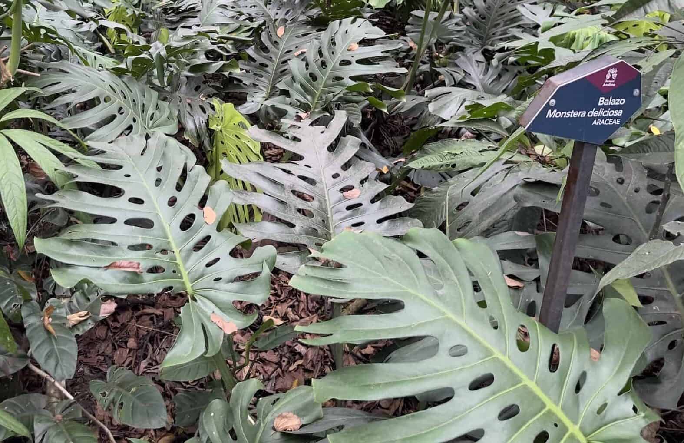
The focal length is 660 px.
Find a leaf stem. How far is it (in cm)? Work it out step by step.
Pixel: (224, 372)
Edge pixels: (217, 352), (231, 391)
Size in the image = √((231 − 217)² + (391 − 352)²) = 41 px
Actual size ≈ 7.9 cm
Depth = focal length × actual size / size in the image = 660 × 7.9 / 41 = 127.2 cm
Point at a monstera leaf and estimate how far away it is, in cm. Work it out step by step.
Pixel: (160, 239)
Edge pixels: (78, 165), (248, 323)
Size in the image = √((248 − 78)² + (323 − 165)²) = 232 px
Actual size ≈ 43.5 cm
Depth = focal length × actual size / size in the image = 660 × 43.5 / 232 = 123.8 cm
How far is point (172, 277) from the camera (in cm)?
119.7
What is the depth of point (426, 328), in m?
0.968
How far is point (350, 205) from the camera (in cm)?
137.3
